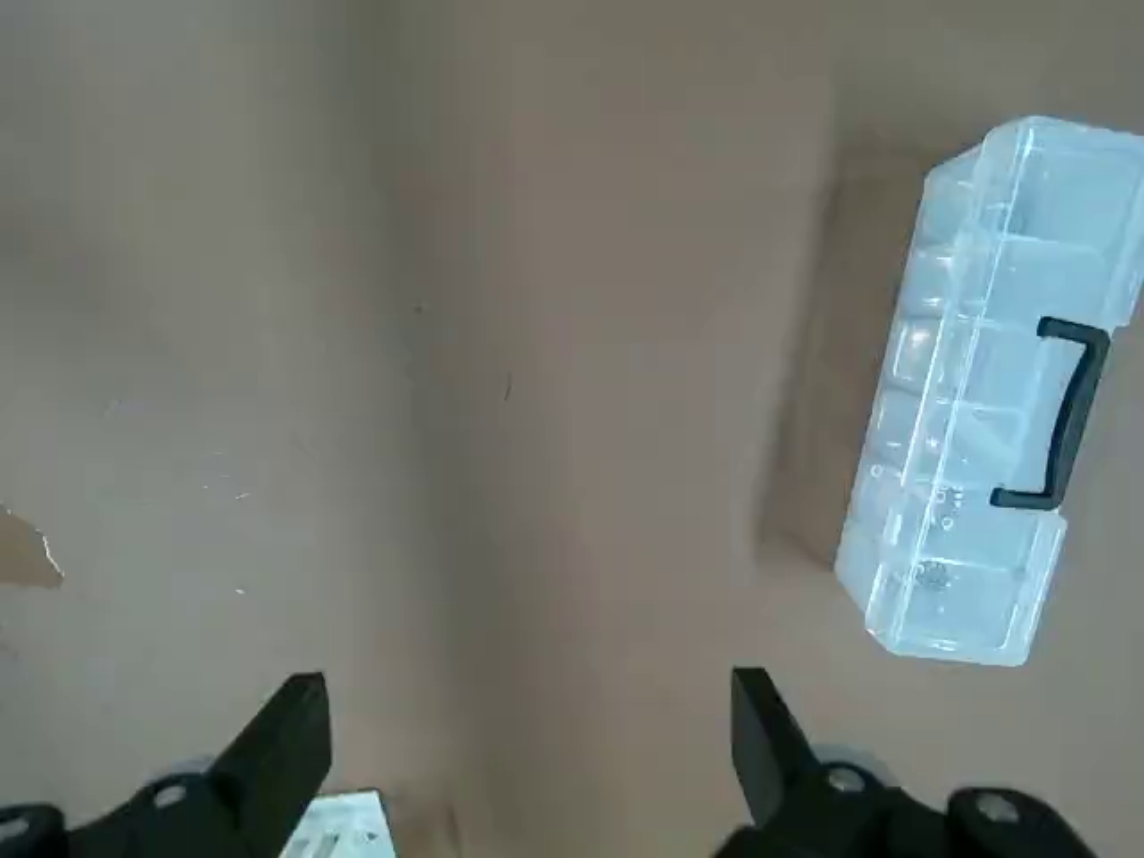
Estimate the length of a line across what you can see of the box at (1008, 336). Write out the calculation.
True size: about 36.8 cm
Endpoints: (933, 658), (1060, 120)
Size in pixels = sqrt((1060 - 933)^2 + (658 - 120)^2) = 553 px
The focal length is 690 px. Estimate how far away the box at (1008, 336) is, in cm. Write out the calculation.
Depth = focal length * true size / size in pixels = 690 * 36.8 / 553 = 45.9 cm
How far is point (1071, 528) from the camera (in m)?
0.585
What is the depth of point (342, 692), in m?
0.639
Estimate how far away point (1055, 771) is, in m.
0.627
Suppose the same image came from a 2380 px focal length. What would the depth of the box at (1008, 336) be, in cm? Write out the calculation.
Depth = focal length * true size / size in pixels = 2380 * 36.8 / 553 = 158.4 cm
